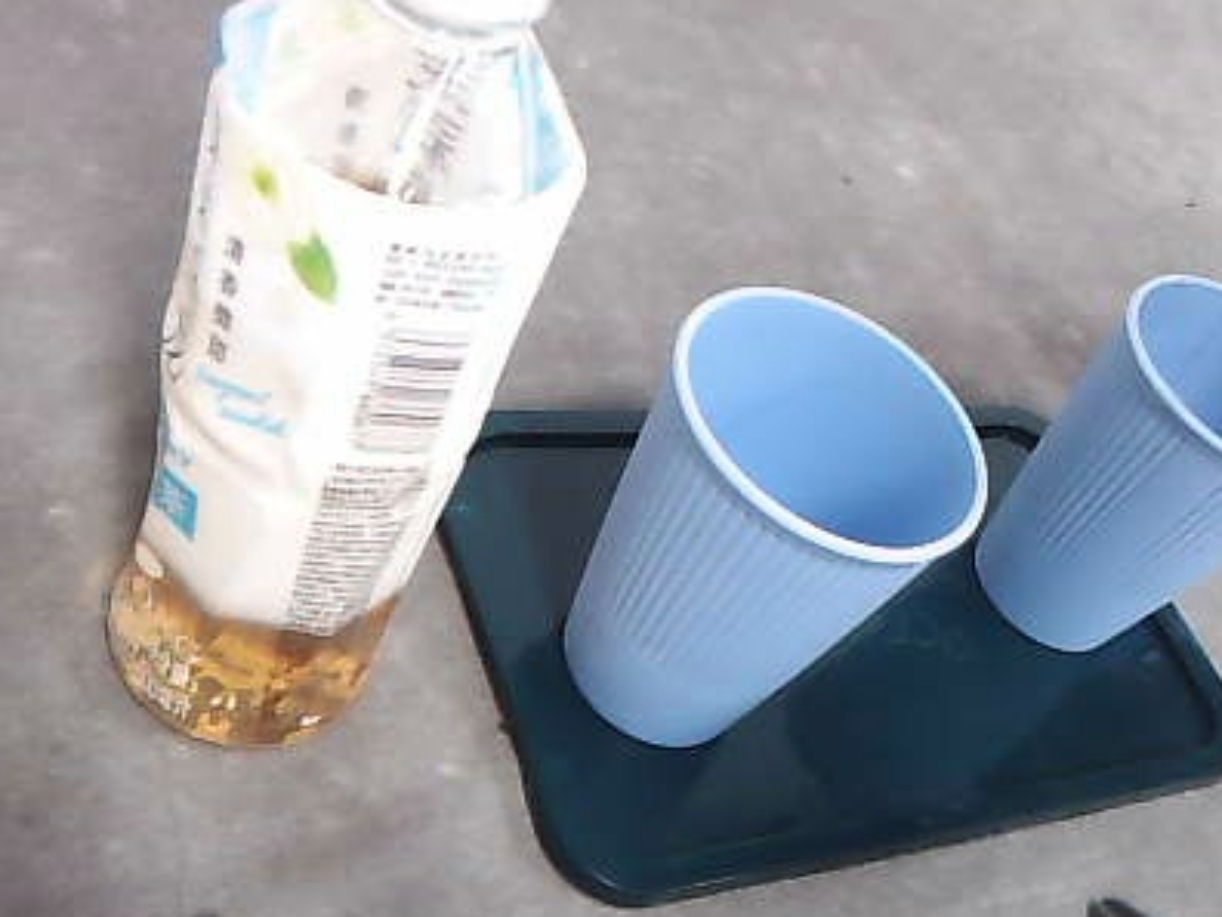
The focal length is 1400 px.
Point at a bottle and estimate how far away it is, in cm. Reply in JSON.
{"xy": [390, 165], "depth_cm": 22.9}
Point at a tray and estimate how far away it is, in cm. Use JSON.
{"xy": [939, 727], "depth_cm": 45.4}
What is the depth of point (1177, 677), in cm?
51.5
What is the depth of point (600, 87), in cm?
58.9
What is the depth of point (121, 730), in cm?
34.6
